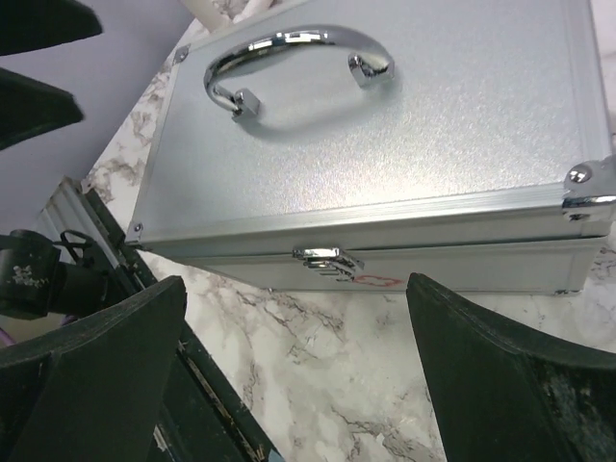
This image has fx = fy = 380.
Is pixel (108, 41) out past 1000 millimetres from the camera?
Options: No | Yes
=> No
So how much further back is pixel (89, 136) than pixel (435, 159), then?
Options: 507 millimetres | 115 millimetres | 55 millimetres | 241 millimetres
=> 507 millimetres
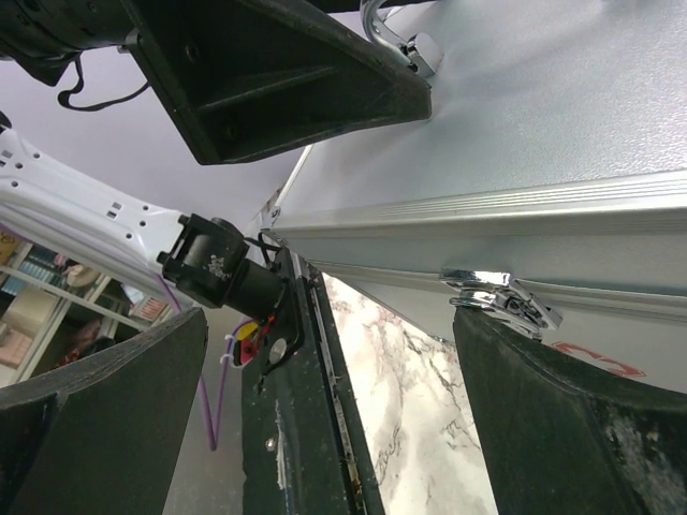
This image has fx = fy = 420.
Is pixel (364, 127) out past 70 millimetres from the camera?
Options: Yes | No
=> Yes
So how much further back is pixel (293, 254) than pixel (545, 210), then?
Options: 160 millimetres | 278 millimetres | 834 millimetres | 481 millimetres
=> 481 millimetres
